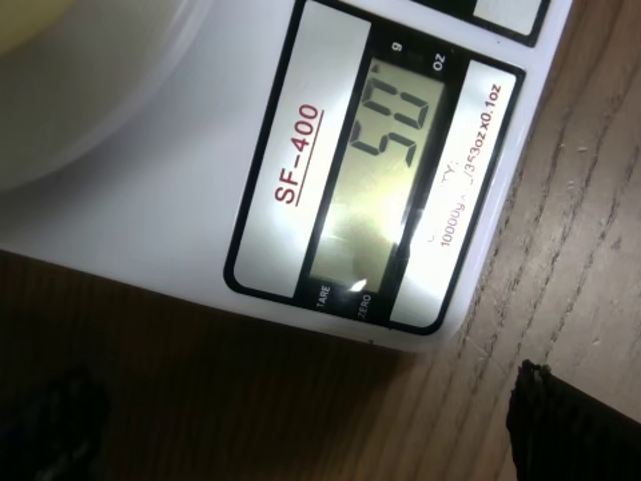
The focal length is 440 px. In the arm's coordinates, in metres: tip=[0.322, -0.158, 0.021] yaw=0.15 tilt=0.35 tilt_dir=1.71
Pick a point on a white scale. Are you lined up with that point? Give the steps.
White scale: at (287, 199)
Going straight down, the gripper lands at: (307, 346)
Error right in the picture ~ -0.005 m
Error up in the picture ~ 0.043 m
Picture right, in the arm's axes = (cos(yaw), sin(yaw)) = (cos(0.15), sin(0.15)) = (0.989, 0.149)
Picture up, in the arm's axes = (-sin(yaw), cos(yaw)) = (-0.149, 0.989)
Move = error right * picture right + error up * picture up = -0.005 * (0.989, 0.149) + 0.043 * (-0.149, 0.989) = (-0.011, 0.042) m
New position = tip + move = (0.322, -0.158) + (-0.011, 0.042) = (0.311, -0.116) m
Distance to move = sqrt((-0.011)**2 + 0.042**2) = 0.043 m
Lined up (within 0.02 m)? 0.043 >= 0.02, so no
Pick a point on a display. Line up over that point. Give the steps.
Display: at (399, 99)
Going straight down, the gripper lands at: (307, 346)
Error right in the picture ~ 0.021 m
Error up in the picture ~ 0.066 m
Picture right, in the arm's axes = (cos(yaw), sin(yaw)) = (cos(0.15), sin(0.15)) = (0.989, 0.149)
Picture up, in the arm's axes = (-sin(yaw), cos(yaw)) = (-0.149, 0.989)
Move = error right * picture right + error up * picture up = 0.021 * (0.989, 0.149) + 0.066 * (-0.149, 0.989) = (0.011, 0.068) m
New position = tip + move = (0.322, -0.158) + (0.011, 0.068) = (0.333, -0.090) m
Distance to move = sqrt(0.011**2 + 0.068**2) = 0.069 m
Already lined up (within 0.02 m)? 0.069 >= 0.02, so no
